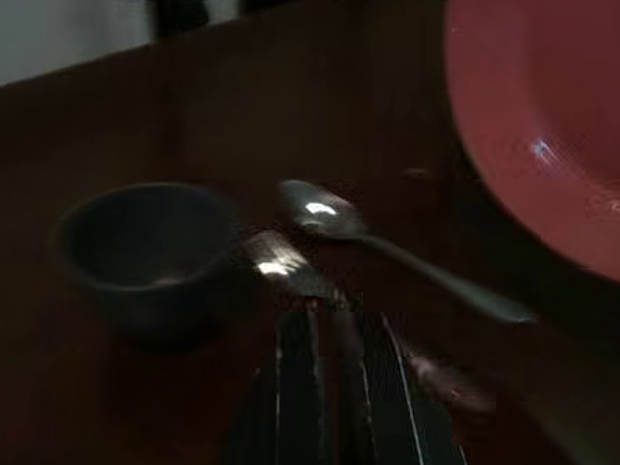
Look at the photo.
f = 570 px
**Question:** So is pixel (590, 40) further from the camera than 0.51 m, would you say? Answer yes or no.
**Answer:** No

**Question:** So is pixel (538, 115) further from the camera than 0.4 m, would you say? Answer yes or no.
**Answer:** No

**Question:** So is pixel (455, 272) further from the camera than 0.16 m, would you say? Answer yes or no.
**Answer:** Yes

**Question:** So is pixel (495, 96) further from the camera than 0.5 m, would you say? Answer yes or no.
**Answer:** No

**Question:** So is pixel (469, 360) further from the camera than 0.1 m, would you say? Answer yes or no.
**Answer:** Yes

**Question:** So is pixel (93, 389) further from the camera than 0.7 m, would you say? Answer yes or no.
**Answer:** No

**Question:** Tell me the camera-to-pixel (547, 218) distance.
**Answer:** 0.256 m

